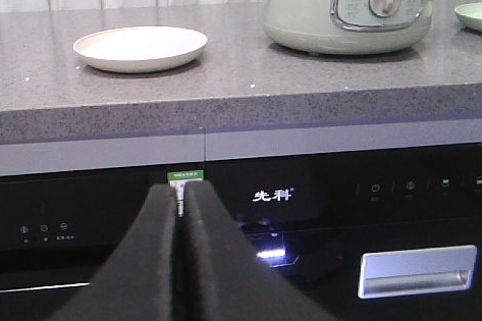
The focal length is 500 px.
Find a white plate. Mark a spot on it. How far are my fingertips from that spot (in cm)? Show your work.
Where the fingertips would meet: pixel (178, 216), depth ~ 12.0 cm
White plate: pixel (139, 49), depth ~ 78.4 cm
Ahead = object depth - fingertip depth = 78.4 - 12.0 = 66.4 cm
Right of the fingertips ~ -6.0 cm
Down from the fingertips ~ -9.3 cm
Total distance = sqrt(ahead**2 + right**2 + down**2) = sqrt(66.4**2 + (-6.0)**2 + (-9.3)**2) = 67.3 cm
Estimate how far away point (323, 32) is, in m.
0.684
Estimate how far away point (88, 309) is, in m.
0.070
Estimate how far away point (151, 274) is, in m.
0.079
